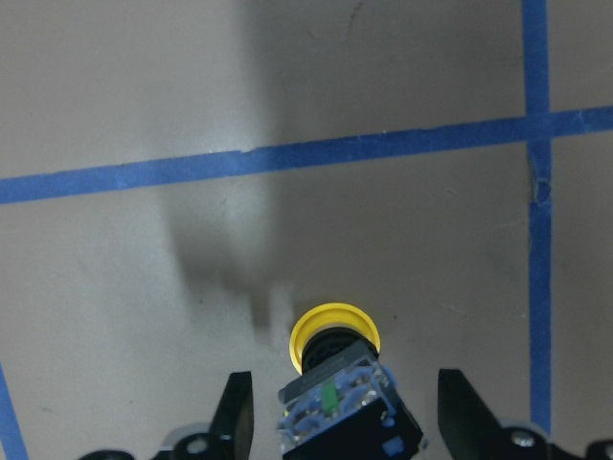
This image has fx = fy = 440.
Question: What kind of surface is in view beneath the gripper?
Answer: A plain grey surface with tape lines

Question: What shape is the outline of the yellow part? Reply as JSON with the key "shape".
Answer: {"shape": "round"}

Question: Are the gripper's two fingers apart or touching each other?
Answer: Apart

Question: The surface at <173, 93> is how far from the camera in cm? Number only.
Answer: 17.2

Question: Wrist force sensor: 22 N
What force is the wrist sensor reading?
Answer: The wrist force sensor reads 22 N.

